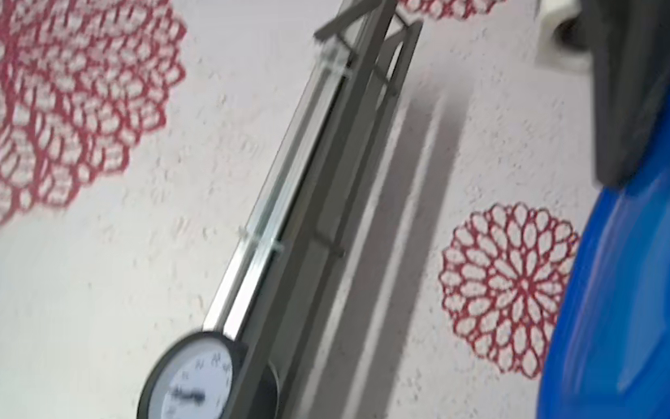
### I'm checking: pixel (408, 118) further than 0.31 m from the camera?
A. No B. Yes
B

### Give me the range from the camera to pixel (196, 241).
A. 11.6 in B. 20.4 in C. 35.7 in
B

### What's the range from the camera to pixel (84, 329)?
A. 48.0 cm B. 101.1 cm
A

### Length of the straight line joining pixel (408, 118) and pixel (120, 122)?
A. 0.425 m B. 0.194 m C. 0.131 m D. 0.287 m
D

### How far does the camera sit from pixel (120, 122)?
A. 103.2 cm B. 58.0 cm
B

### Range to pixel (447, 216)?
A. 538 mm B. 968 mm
A

